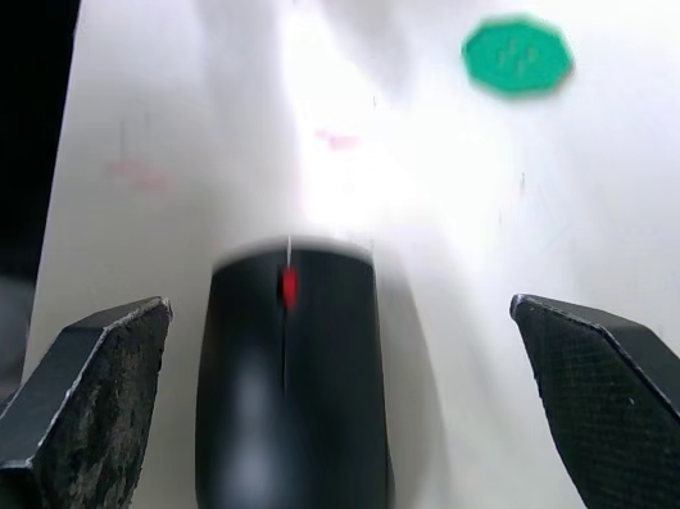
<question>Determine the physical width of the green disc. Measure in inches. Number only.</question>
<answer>1.7</answer>
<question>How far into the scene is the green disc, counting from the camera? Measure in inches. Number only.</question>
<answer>8.5</answer>
